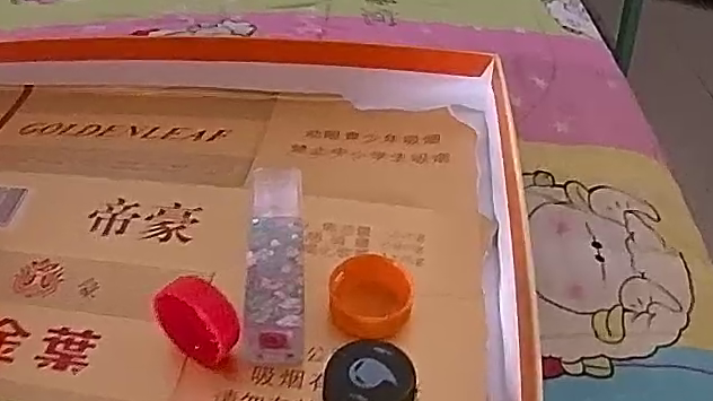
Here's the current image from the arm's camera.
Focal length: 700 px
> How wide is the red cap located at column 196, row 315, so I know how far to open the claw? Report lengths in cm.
3.0 cm
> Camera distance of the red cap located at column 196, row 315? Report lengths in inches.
8.7 in
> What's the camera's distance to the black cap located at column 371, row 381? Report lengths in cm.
21.3 cm
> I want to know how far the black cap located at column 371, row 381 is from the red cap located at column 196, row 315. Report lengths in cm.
5.9 cm
